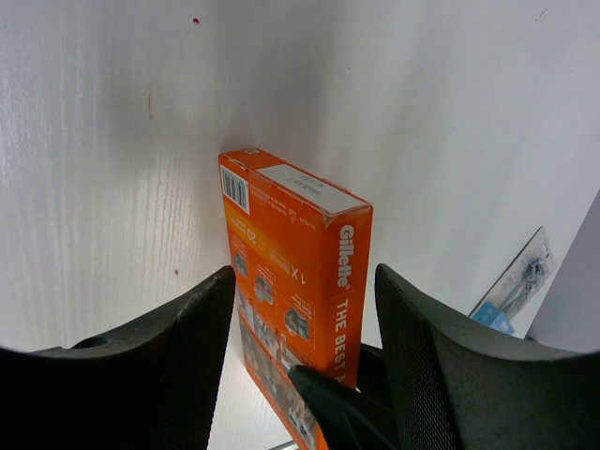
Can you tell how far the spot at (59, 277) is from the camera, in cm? Around 18.9cm
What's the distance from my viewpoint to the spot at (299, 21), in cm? Around 19.7cm
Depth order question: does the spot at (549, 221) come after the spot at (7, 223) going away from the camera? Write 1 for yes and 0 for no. 1
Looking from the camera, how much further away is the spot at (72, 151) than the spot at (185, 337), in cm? Around 8.0cm
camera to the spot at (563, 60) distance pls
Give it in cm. Around 33.5cm
